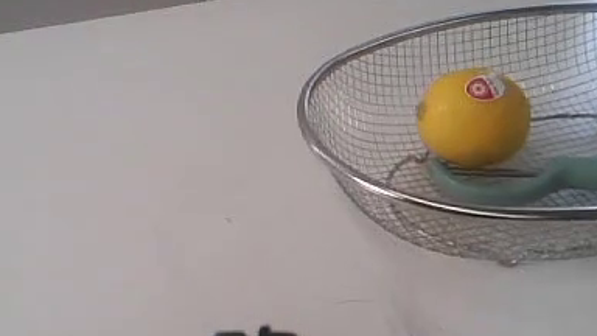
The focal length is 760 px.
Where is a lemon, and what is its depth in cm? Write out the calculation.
Pixel: (473, 112)
Endpoints: (418, 118), (529, 118)
Size in pixels = 529 - 418 = 111 px
Real size ≈ 5.9 cm
Distance = focal length × real size / size in pixels = 760 × 5.9 / 111 = 40.4 cm
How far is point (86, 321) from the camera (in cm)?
37.7
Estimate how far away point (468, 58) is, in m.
0.48
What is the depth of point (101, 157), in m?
0.51
